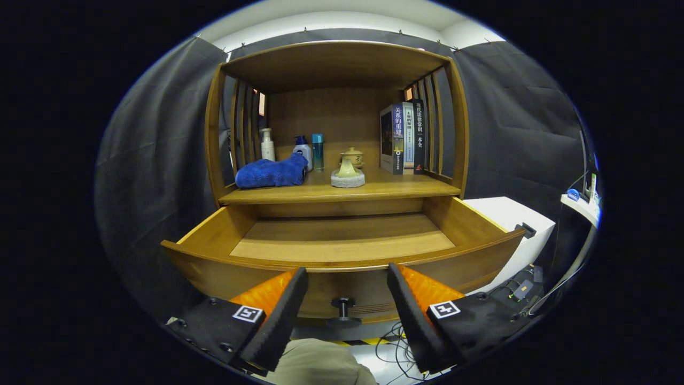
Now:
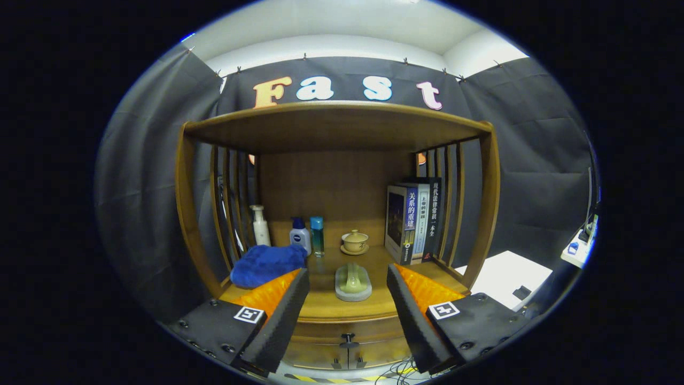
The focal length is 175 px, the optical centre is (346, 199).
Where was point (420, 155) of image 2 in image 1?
[407, 91]
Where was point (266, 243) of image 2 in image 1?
[271, 158]
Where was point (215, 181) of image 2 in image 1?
[236, 102]
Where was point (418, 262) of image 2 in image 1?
[410, 173]
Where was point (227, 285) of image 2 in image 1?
[232, 188]
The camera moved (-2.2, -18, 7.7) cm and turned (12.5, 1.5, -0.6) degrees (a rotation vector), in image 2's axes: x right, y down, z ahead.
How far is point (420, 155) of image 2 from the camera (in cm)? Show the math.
Same point in image 1: (407, 91)
Lens distortion: too large to triangulate
Estimated depth ≈ 54.7 cm
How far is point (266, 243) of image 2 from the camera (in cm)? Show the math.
Same point in image 1: (271, 158)
Lens distortion: too large to triangulate
Estimated depth ≈ 47.5 cm
